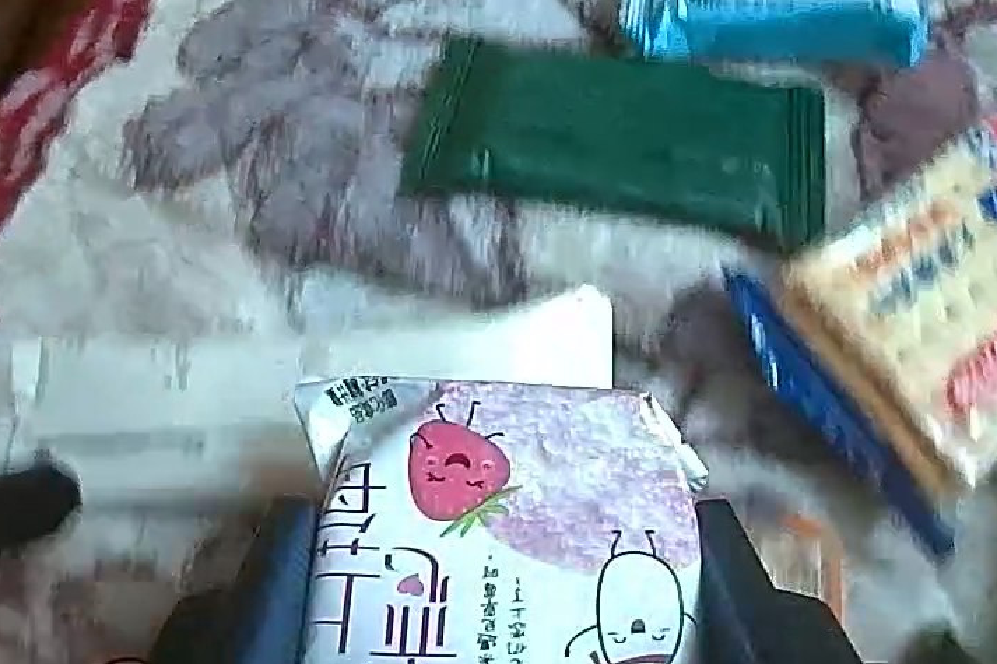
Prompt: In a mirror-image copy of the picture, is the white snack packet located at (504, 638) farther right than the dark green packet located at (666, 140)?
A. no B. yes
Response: B.

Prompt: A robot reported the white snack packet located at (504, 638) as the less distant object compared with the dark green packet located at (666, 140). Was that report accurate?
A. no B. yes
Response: B.

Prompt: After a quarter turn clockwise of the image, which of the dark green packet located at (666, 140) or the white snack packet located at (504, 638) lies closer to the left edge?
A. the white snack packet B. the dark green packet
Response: A.

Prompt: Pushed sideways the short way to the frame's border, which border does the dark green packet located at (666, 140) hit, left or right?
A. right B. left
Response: A.

